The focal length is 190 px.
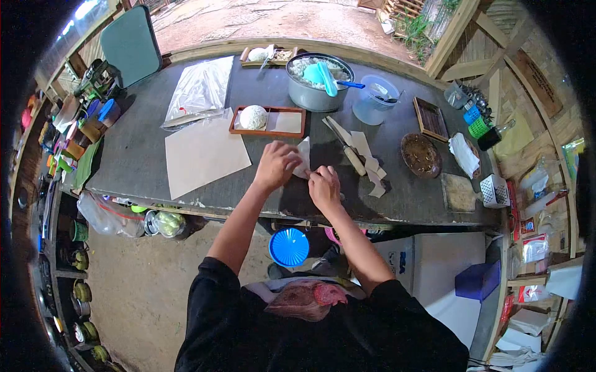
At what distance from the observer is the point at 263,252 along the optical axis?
139.8 cm

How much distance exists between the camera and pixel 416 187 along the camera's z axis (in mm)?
581

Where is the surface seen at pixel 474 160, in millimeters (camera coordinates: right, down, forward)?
(878, -173, 648)

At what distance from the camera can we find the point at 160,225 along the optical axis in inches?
43.31

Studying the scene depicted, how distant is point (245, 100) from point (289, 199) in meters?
0.423

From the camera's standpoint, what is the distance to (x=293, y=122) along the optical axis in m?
0.607

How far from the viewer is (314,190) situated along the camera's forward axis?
0.489 meters

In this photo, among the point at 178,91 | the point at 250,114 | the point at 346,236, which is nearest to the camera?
the point at 346,236

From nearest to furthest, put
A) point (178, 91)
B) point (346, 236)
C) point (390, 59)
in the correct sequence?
point (346, 236) < point (178, 91) < point (390, 59)

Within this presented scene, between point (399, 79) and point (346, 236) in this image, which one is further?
point (399, 79)

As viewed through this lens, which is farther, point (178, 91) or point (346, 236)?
point (178, 91)

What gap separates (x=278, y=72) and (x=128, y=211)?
1714 mm

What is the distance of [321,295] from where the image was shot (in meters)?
0.349

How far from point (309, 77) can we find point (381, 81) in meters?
0.280

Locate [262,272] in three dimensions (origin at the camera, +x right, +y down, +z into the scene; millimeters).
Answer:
(-290, 587, 1332)

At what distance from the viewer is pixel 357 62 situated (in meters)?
0.766

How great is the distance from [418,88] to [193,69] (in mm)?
1183

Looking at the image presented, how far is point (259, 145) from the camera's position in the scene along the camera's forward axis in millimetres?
598

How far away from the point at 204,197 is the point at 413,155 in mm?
726

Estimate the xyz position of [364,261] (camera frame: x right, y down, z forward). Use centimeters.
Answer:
(14.1, 14.9, 39.0)

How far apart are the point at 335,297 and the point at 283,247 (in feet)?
3.004

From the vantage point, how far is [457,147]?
2.107ft
